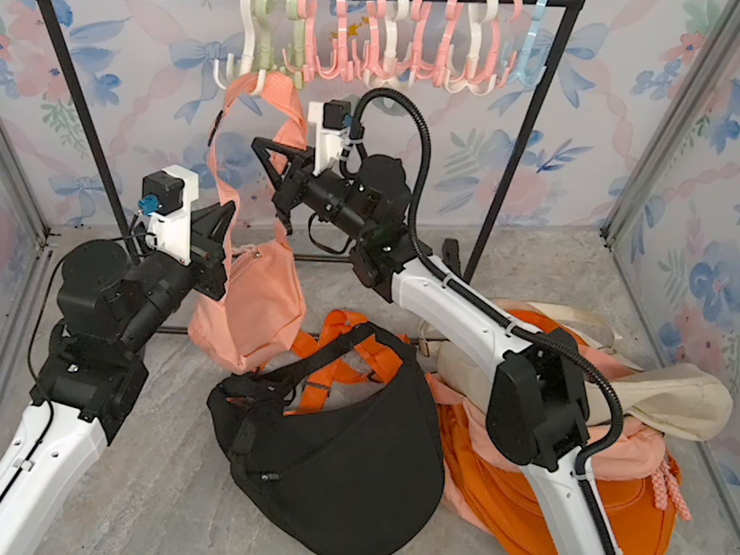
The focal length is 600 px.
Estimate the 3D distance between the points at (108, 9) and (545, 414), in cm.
83.7
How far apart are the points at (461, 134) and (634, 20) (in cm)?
31.1
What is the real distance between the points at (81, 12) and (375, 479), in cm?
82.2
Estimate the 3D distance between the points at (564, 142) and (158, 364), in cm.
84.4
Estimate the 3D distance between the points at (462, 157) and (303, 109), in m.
0.502
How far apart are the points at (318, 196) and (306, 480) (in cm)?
38.1
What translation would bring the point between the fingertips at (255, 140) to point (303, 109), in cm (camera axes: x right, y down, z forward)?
6.5, -2.3, -6.4
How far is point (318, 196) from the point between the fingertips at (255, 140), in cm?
12.4
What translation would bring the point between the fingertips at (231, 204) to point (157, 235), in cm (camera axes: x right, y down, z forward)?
-6.1, 4.5, -10.4
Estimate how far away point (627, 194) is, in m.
1.190
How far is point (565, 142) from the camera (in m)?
1.116
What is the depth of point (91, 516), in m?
0.873
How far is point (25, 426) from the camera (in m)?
0.496
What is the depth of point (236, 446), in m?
0.777
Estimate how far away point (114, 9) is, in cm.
92.7
